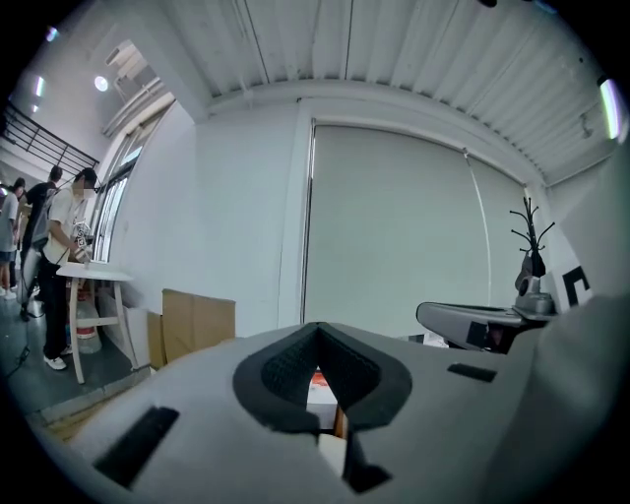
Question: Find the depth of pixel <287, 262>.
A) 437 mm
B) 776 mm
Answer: B

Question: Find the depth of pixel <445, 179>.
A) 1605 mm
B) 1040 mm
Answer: B

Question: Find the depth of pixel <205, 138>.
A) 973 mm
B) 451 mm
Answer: A

